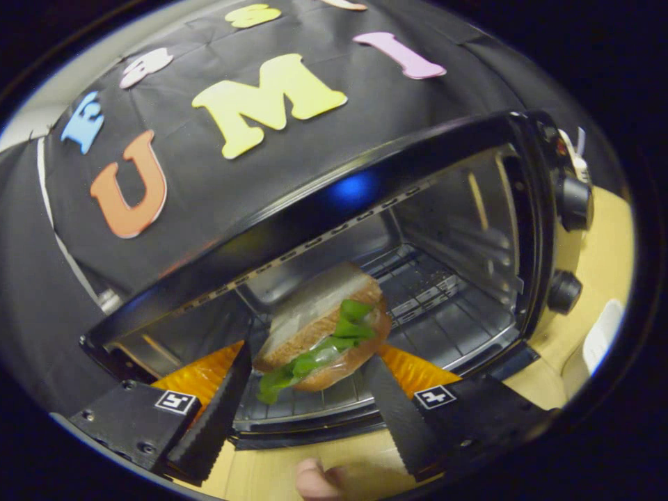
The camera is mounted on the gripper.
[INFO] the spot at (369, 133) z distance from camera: 48.1 centimetres
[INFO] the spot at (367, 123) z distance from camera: 47.3 centimetres
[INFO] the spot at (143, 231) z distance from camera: 45.6 centimetres
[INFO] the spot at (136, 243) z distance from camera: 46.0 centimetres
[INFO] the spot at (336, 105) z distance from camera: 45.2 centimetres
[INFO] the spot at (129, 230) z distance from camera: 44.7 centimetres
